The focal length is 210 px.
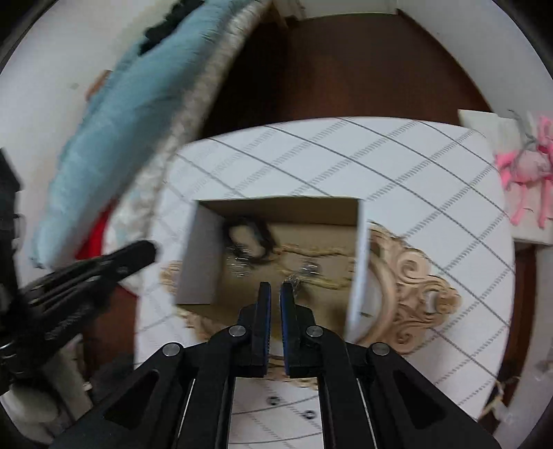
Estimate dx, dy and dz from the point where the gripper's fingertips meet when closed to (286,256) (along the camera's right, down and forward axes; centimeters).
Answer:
(1.2, -1.2, 11.1)

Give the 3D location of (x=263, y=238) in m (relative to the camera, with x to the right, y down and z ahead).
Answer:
(-0.012, 0.004, 0.227)

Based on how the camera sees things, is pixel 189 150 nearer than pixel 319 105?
Yes

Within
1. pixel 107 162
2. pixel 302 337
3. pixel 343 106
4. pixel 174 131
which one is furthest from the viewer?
pixel 343 106

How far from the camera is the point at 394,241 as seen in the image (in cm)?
20.1

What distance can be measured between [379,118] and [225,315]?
0.321 metres

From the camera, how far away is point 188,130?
44.0 cm

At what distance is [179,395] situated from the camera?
0.046 m

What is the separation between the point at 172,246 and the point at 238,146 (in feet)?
0.631

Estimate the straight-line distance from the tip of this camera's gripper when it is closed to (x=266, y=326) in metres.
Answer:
0.049

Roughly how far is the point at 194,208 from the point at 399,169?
0.243m

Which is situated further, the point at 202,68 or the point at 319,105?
the point at 319,105

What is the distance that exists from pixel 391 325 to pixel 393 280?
0.155ft

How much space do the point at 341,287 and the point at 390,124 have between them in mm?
225

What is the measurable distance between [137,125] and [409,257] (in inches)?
20.35

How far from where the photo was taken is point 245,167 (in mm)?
300

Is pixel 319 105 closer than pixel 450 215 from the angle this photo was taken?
No

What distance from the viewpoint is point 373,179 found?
0.740ft

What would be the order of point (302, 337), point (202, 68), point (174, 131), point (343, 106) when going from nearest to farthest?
point (302, 337), point (174, 131), point (202, 68), point (343, 106)

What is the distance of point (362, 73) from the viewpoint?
2.583 feet

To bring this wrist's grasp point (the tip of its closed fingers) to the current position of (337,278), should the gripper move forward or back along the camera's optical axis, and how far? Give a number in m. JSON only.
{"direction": "forward", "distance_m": 0.083}

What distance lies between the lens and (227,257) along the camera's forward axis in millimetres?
270

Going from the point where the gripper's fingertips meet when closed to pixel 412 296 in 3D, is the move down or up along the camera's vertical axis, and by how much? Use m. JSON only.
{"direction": "down", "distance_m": 0.027}

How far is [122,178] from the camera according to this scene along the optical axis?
35.8 cm

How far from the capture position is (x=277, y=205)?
20.1 cm

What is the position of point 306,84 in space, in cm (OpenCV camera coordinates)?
(16.1, -77.6, 89.0)

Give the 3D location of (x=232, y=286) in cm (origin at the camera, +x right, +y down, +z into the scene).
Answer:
(-5.2, 6.4, 25.8)
